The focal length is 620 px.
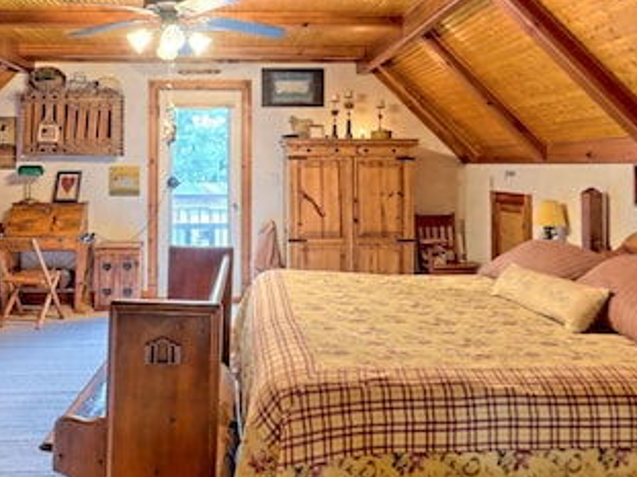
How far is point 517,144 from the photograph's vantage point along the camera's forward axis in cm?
517

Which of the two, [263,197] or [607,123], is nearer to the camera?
[607,123]

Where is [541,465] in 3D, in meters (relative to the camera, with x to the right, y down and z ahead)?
(0.67, 0.69, 2.10)

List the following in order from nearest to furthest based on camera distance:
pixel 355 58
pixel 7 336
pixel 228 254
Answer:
1. pixel 228 254
2. pixel 7 336
3. pixel 355 58

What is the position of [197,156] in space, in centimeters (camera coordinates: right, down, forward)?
(-125, -84, 622)

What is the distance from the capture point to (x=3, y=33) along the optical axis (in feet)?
16.3

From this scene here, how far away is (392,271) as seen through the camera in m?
5.72

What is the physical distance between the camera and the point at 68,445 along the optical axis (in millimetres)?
2262

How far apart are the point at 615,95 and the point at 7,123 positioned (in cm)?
533

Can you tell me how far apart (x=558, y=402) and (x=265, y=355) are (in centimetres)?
99

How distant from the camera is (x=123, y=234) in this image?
619cm

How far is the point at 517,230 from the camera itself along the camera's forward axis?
5.37m

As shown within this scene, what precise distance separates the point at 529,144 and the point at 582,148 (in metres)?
0.55

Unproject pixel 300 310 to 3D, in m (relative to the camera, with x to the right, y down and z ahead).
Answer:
(-0.10, 0.32, 3.00)

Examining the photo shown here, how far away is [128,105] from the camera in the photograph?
6.01m

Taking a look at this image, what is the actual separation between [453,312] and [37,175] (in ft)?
15.0

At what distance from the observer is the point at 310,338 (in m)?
2.51

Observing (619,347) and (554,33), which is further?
(554,33)

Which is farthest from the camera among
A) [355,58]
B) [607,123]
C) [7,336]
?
[355,58]

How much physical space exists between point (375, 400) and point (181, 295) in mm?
1791

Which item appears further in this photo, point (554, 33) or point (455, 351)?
point (554, 33)

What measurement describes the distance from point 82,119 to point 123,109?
42 centimetres

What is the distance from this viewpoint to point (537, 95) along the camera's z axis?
4342 mm
